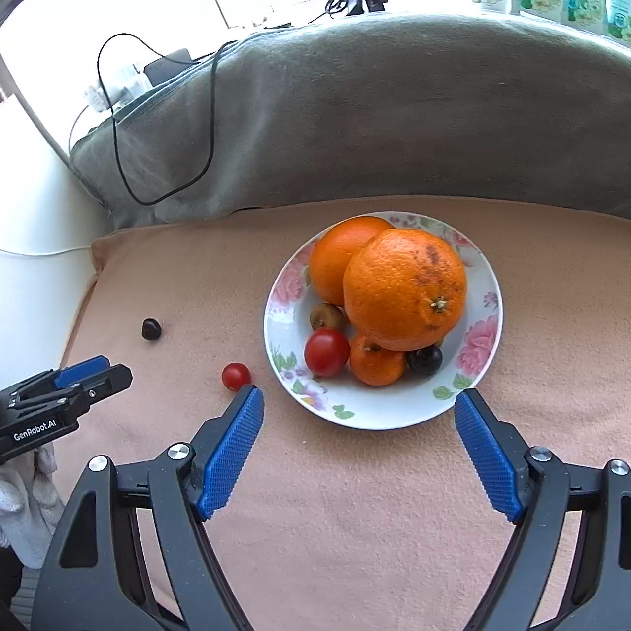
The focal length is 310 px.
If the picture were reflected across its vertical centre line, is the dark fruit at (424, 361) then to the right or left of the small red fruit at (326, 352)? Left.
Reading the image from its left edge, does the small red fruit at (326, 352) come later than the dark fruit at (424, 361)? No.
